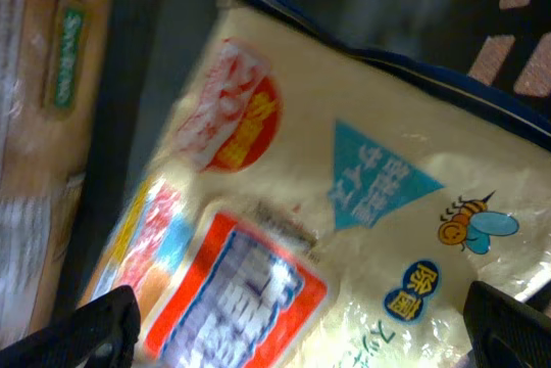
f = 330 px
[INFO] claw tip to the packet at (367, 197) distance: 36 millimetres.
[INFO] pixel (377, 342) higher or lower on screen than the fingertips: Lower.
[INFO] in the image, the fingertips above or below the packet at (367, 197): Below.
